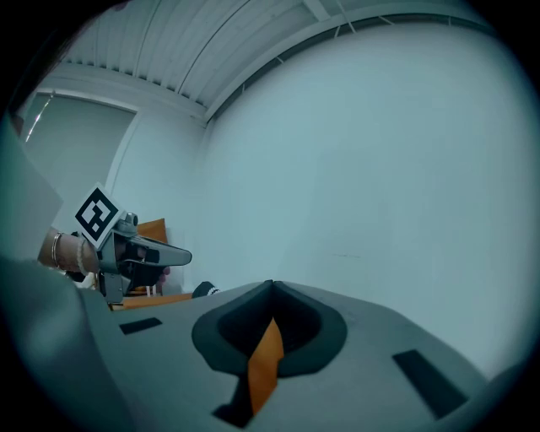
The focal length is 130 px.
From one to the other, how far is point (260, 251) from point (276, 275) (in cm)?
14.2

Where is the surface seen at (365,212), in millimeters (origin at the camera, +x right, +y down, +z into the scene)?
(298, -13, 361)

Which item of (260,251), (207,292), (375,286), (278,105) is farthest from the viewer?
(207,292)

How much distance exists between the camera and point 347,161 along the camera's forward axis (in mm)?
417

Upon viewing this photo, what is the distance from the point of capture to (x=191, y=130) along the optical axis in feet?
4.826

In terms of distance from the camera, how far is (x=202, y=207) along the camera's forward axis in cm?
120.7

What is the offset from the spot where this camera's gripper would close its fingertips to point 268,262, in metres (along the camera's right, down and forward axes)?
(-0.014, 0.166, 0.474)

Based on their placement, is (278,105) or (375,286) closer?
(375,286)

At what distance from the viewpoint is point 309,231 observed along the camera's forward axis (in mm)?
479

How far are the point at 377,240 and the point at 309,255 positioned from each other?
241 mm

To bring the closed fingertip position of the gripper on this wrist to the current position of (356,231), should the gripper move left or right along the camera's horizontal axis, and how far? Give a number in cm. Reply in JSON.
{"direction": "right", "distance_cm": 27.6}

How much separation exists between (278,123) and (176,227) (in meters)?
1.508

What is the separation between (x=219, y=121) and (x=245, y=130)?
0.960 meters

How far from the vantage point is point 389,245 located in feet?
0.990

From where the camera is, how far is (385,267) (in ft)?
0.977

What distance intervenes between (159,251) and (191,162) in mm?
1790

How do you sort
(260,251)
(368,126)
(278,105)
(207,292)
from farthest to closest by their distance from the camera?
1. (207,292)
2. (278,105)
3. (260,251)
4. (368,126)

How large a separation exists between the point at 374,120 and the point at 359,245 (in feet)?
1.581

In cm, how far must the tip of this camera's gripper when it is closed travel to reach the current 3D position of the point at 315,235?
39.1

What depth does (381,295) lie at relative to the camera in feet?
0.931

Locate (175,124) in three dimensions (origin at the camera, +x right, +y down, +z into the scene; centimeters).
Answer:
(-136.4, -127.6, 129.4)

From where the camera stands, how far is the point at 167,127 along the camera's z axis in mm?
1223

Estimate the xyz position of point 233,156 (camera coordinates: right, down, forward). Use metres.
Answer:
(-0.326, -0.487, 0.967)

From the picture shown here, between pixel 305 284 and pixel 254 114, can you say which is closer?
pixel 305 284

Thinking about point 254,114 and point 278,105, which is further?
point 254,114

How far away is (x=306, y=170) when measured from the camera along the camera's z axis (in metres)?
0.523

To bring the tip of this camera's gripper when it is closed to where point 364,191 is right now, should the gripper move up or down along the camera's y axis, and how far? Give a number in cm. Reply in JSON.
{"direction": "up", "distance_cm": 13.6}
